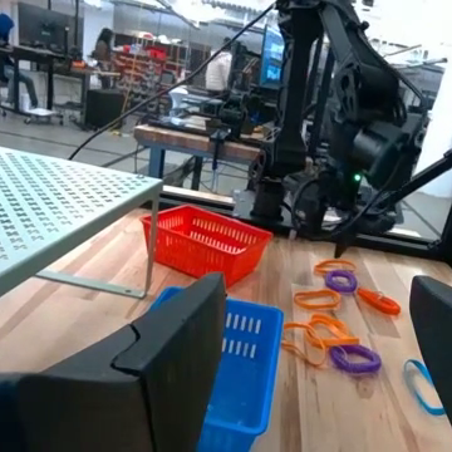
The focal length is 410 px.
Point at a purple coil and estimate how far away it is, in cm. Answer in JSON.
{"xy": [338, 275], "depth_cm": 61.3}
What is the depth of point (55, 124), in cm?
350.4
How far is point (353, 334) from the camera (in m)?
0.47
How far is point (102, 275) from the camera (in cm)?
47.5
